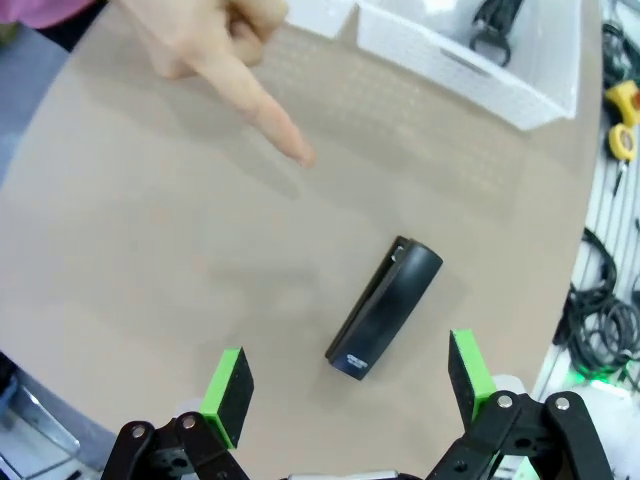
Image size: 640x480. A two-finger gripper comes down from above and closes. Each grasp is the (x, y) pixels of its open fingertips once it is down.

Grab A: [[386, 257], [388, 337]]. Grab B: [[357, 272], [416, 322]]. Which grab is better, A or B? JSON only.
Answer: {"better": "B", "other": "too_narrow"}

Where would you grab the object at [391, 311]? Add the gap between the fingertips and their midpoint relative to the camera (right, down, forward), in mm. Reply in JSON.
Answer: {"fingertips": [[355, 289], [408, 322]], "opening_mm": 51, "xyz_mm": [48, 48, 278]}

